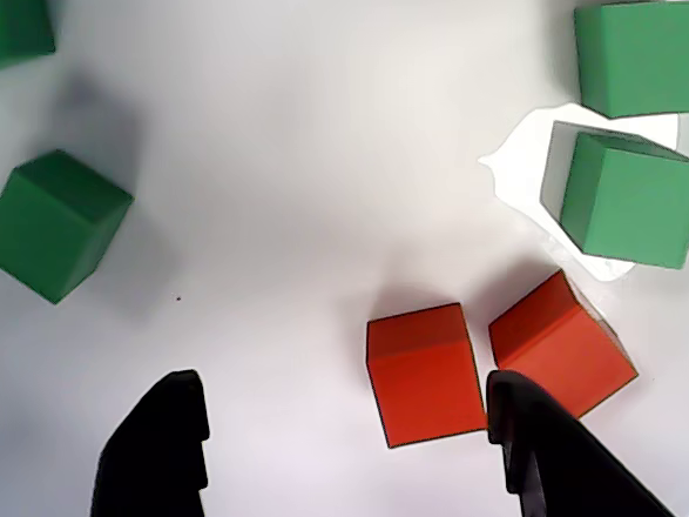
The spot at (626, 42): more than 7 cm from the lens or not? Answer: yes
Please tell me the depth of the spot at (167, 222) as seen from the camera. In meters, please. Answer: 0.146 m
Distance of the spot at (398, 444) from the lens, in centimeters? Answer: 13.3 cm
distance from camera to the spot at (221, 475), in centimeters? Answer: 16.3 cm
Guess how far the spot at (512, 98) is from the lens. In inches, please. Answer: 5.4 in
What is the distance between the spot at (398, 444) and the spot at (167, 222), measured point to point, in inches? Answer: 2.9 in
